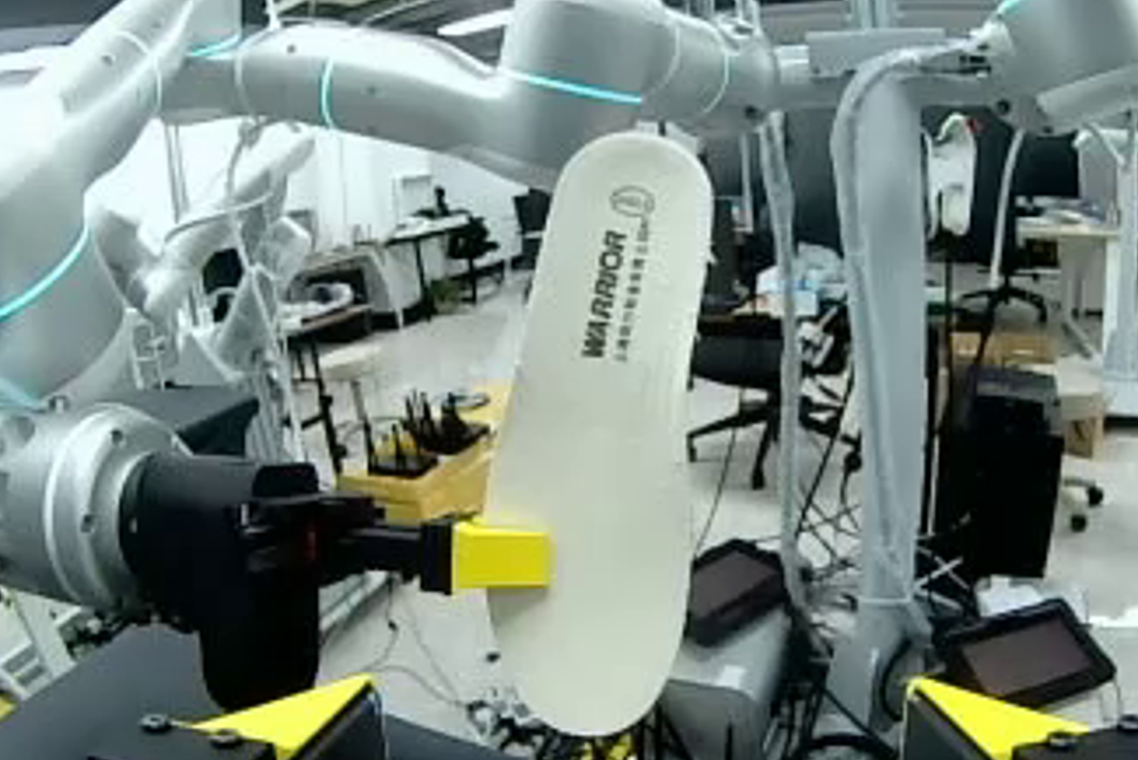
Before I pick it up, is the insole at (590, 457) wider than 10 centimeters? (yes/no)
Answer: no
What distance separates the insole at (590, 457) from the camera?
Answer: 28.8 centimeters from the camera.
